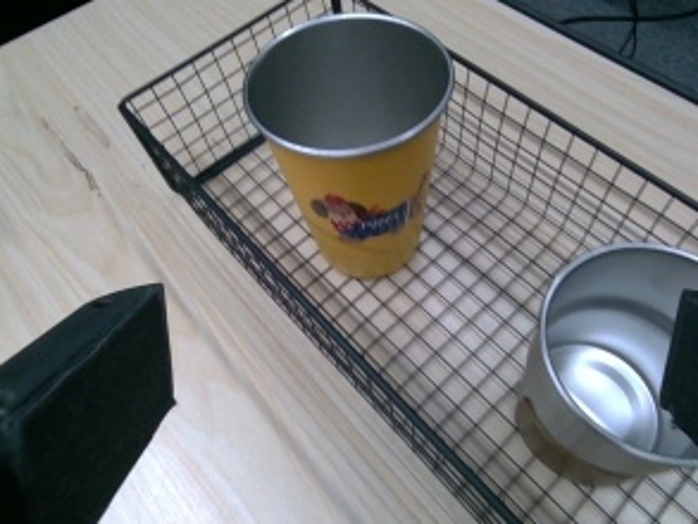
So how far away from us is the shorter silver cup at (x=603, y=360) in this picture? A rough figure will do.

25cm.

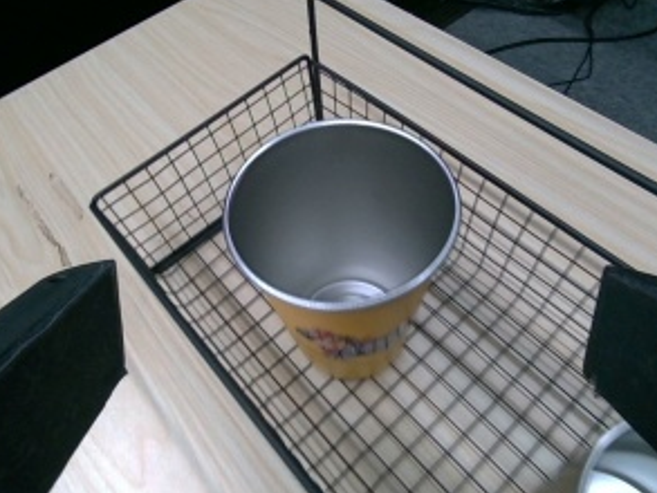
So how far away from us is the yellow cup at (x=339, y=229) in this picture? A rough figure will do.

25cm.

